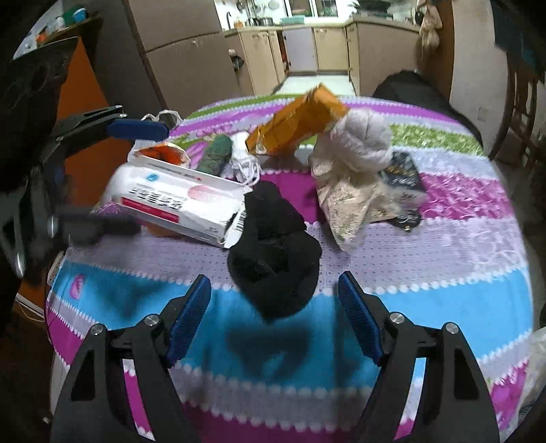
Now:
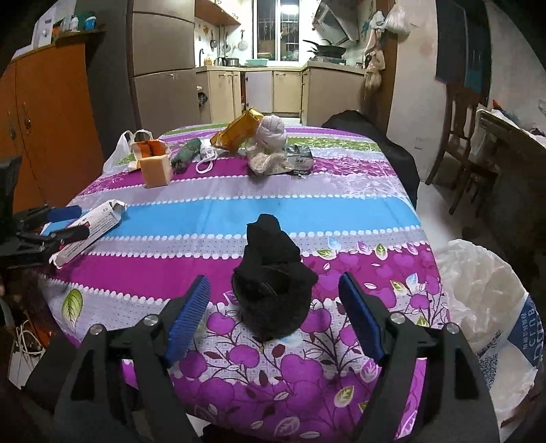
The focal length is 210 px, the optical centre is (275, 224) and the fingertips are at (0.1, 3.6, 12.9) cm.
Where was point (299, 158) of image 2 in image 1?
[407, 191]
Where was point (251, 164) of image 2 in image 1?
[329, 214]
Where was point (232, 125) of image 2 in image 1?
[283, 117]
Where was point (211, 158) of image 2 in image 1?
[250, 180]
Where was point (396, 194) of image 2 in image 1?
[519, 262]
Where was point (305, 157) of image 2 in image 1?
[416, 190]
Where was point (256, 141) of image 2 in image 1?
[332, 156]
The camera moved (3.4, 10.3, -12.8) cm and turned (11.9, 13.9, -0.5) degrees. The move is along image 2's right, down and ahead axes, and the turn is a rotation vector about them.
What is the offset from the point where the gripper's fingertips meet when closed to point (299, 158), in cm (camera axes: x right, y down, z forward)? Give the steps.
Match in image 1: (407, 191)
Lens distortion: significant, but it mostly cancels in the depth
Corrected for the turn = (407, 191) rotated by (-11.9, -13.9, 0.5) degrees = (343, 237)
Disparity in y = 237 - 158 = 79 px
Pixels from centre = 237 - 224 = 13 px
Depth = (focal length × move down - pixels from centre × move ahead) / disparity = (210 × 10.3 - 13 × (-12.8)) / 79 = (2163 - (-166.4)) / 79 = 2329.4 / 79 = 29.5 cm
Right of the camera ≈ 3.6 cm
Down from the camera ≈ -9.7 cm
From the fingertips = (right, down, depth) - fingertips = (3.6, -9.7, 29.5) - (0.1, 3.6, 12.9) = (3.5, -13.3, 16.6) cm
Is that point where the fingertips would close? no
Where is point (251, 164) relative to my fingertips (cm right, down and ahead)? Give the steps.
Match in image 1: (329, 214)
Lens distortion: small
Corrected for the turn = (329, 214) rotated by (-11.9, -13.9, 0.5) degrees = (277, 258)
Disparity in y = 258 - 164 = 94 px
Pixels from centre = 258 - 224 = 34 px
Depth = (focal length × move down - pixels from centre × move ahead) / disparity = (210 × 10.3 - 34 × (-12.8)) / 94 = (2163 - (-435.2)) / 94 = 2598.2 / 94 = 27.6 cm
Right of the camera ≈ -3.2 cm
Down from the camera ≈ -8.2 cm
From the fingertips = (right, down, depth) - fingertips = (-3.2, -8.2, 27.6) - (0.1, 3.6, 12.9) = (-3.3, -11.8, 14.7) cm
Is that point where the fingertips would close? no
